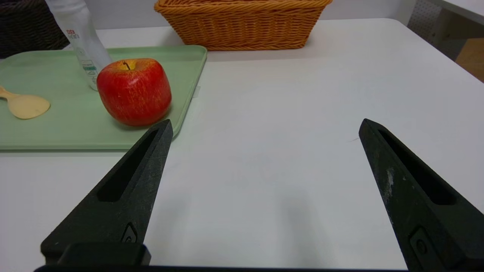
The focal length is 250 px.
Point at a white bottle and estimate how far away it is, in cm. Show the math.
Position in the image: (79, 28)
Edge pixels: (71, 45), (95, 32)
Size in the image = sqrt((95 - 71)**2 + (45 - 32)**2) = 27 px
Actual size ~ 3.5 cm
Depth = focal length * actual size / size in the image = 250 * 3.5 / 27 = 32.4 cm
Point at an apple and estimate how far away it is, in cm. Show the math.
Position in the image: (133, 85)
Edge pixels: (101, 101), (168, 84)
Size in the image = sqrt((168 - 101)**2 + (101 - 84)**2) = 69 px
Actual size ~ 7.2 cm
Depth = focal length * actual size / size in the image = 250 * 7.2 / 69 = 26.1 cm
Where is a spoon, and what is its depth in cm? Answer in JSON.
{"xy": [27, 106], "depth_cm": 33.3}
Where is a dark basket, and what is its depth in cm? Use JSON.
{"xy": [31, 32], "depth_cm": 44.8}
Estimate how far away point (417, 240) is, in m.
0.074
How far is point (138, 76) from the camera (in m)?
0.251
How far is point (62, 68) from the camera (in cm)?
43.2
